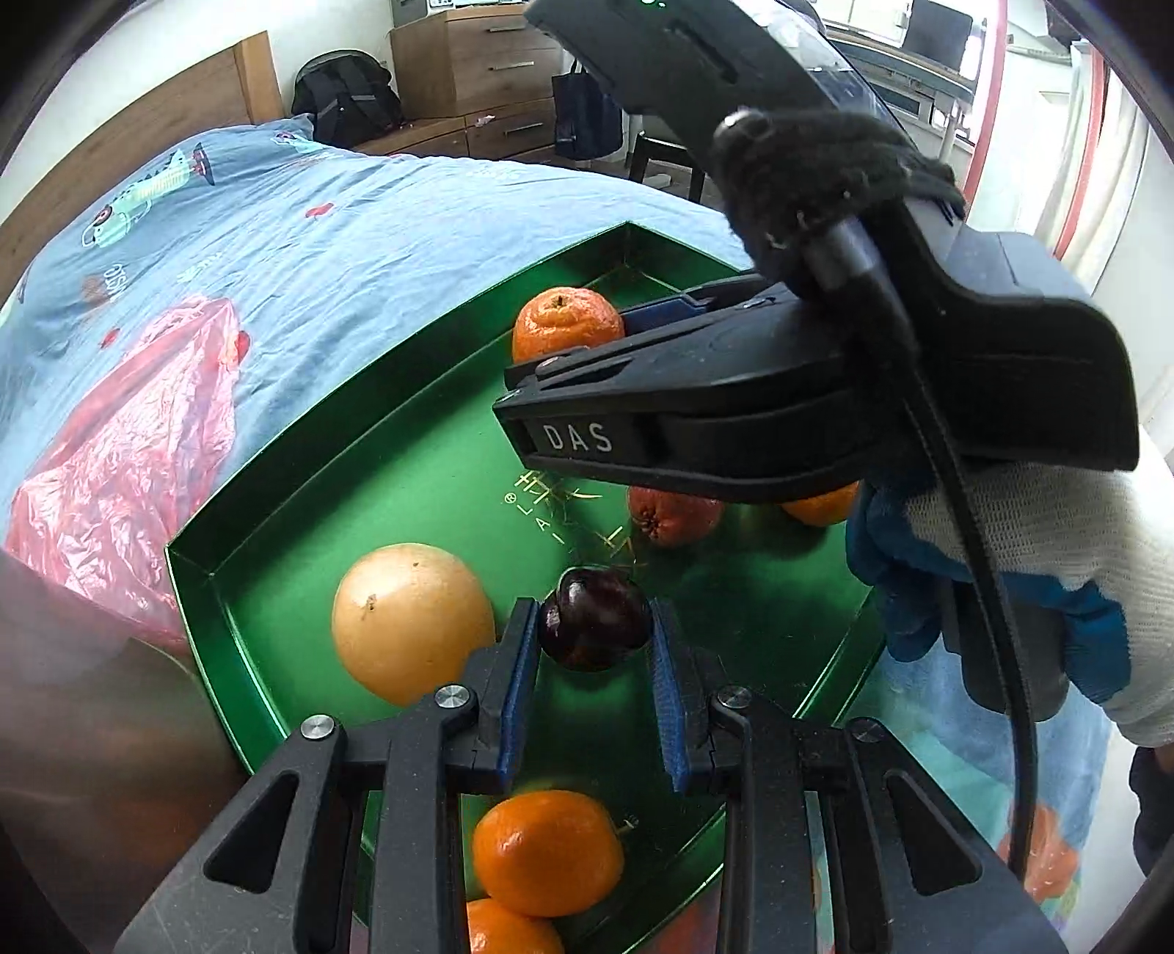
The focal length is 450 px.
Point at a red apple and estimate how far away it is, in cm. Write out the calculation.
Location: (670, 518)
Edges: (630, 513), (714, 527)
Apparent size = √((714 - 630)² + (527 - 513)²) = 85 px
True size ≈ 2.9 cm
Depth = focal length × true size / apparent size = 450 × 2.9 / 85 = 15.4 cm
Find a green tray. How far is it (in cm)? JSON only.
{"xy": [405, 455], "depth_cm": 18.6}
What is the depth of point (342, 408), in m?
0.174
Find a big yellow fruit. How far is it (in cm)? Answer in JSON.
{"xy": [413, 610], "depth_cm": 11.1}
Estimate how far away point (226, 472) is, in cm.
17.8
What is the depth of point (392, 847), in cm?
4.1
